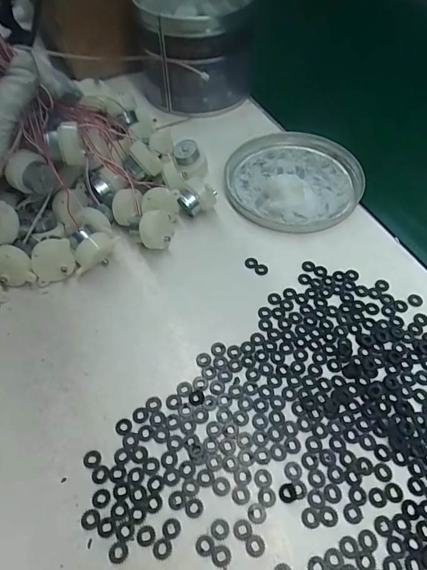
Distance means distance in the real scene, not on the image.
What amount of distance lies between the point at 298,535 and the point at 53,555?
13.5cm

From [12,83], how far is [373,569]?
369mm

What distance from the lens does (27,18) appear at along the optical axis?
0.561 meters

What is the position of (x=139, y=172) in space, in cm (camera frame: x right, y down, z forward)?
(-6.4, -9.8, 35.2)

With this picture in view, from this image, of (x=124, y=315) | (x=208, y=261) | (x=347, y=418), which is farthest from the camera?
(x=208, y=261)

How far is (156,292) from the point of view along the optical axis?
0.328 metres

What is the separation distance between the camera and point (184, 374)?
0.923 ft

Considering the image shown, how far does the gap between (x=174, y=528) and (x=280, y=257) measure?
0.682ft

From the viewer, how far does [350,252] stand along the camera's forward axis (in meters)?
0.340

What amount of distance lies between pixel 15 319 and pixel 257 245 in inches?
7.96

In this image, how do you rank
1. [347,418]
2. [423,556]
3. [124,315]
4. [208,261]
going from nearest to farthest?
[423,556]
[347,418]
[124,315]
[208,261]

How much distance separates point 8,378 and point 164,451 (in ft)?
0.394

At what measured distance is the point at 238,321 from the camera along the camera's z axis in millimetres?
304

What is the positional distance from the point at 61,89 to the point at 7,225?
0.368ft

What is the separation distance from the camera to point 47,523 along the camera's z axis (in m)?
0.230

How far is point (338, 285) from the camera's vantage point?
0.324m

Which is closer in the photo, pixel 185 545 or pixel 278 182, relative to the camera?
pixel 185 545

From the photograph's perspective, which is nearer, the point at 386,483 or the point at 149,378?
the point at 386,483

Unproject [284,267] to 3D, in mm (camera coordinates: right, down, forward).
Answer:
(58, -14, 330)

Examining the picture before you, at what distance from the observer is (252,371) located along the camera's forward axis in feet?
0.928

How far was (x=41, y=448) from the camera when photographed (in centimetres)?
25.3

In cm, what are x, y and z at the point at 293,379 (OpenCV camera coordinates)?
(5.5, 6.5, 27.9)

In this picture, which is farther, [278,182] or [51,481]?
[278,182]
